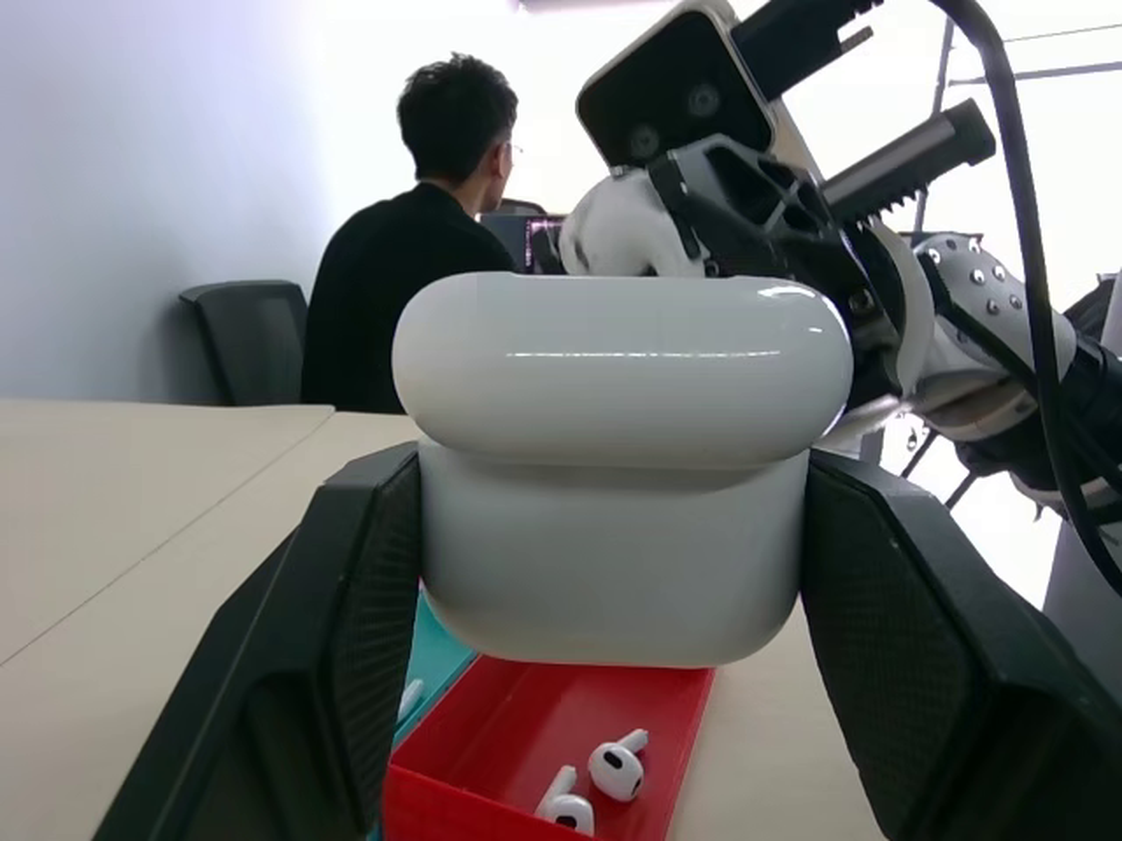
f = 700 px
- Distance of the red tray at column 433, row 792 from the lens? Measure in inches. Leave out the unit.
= 8.9
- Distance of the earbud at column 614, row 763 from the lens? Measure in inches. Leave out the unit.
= 10.7
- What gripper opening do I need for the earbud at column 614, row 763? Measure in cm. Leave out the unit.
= 2.0
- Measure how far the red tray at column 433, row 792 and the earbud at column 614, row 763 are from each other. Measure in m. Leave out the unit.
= 0.079
